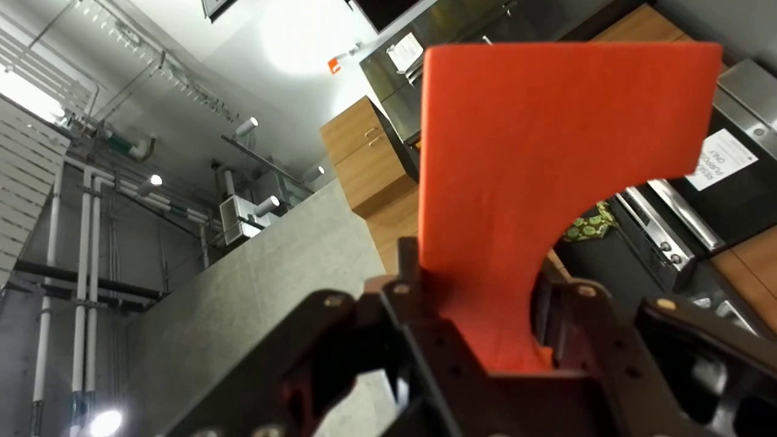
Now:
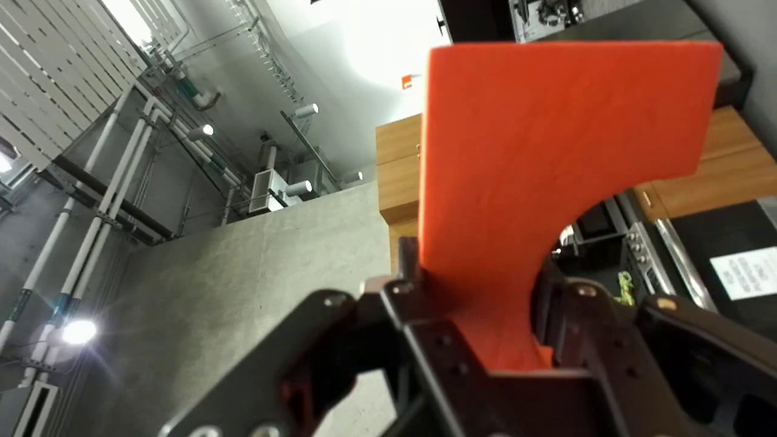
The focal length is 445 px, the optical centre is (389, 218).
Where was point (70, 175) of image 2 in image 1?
[35, 275]
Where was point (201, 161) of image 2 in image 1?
[161, 211]
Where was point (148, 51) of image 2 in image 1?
[65, 124]
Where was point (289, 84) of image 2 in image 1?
[219, 107]
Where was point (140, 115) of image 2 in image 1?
[82, 189]
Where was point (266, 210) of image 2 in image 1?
[243, 238]
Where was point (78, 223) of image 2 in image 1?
[62, 318]
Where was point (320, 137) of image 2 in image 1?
[269, 146]
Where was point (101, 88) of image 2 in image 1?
[32, 180]
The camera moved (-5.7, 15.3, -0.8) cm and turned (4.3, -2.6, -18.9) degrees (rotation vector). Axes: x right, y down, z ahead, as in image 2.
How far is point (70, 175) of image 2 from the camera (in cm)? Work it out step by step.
In image 1: (35, 275)
Lens distortion: small
Without the rotation = (35, 275) rotated by (-4.3, 2.6, 18.9) degrees = (61, 195)
Parallax in y = 195 - 175 = 20 px
Pixels from centre = 195 - 218 = -23 px
Depth = (focal length * move down - pixels from centre * move ahead) / parallax = (445 * 15.3 - (-23) * (-0.8)) / 20 = (6808.5 - 18.4) / 20 = 6790.1 / 20 = 339.5 cm
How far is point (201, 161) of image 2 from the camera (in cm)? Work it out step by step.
In image 1: (161, 211)
Lens distortion: small
Without the rotation = (161, 211) rotated by (-4.3, 2.6, 18.9) degrees = (195, 175)
Parallax in y = 175 - 161 = 14 px
Pixels from centre = 175 - 218 = -43 px
Depth = (focal length * move down - pixels from centre * move ahead) / parallax = (445 * 15.3 - (-43) * (-0.8)) / 14 = (6808.5 - 34.4) / 14 = 6774.1 / 14 = 483.9 cm
